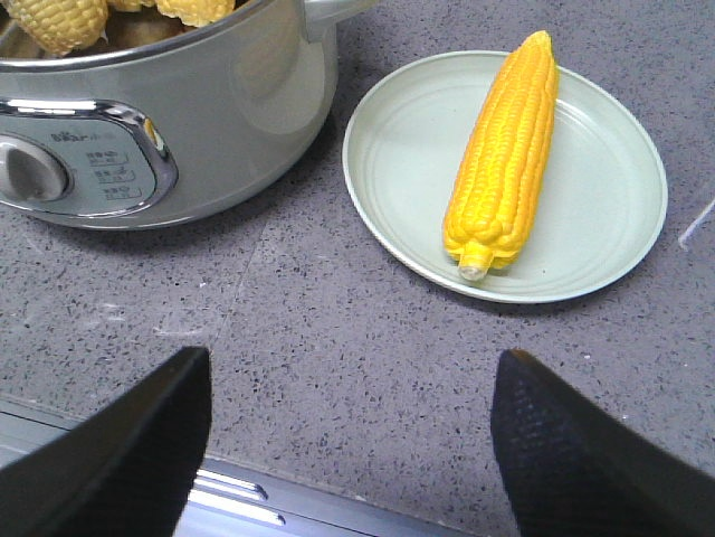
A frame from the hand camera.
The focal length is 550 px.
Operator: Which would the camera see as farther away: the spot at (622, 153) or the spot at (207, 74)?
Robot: the spot at (622, 153)
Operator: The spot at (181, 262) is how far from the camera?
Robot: about 33.3 cm
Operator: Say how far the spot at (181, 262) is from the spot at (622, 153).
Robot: about 28.9 cm
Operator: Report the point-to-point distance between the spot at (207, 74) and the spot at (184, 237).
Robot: about 12.3 cm
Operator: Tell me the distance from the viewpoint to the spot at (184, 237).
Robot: about 34.2 cm
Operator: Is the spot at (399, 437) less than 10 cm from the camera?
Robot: no
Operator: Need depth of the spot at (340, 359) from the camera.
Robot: about 30.5 cm
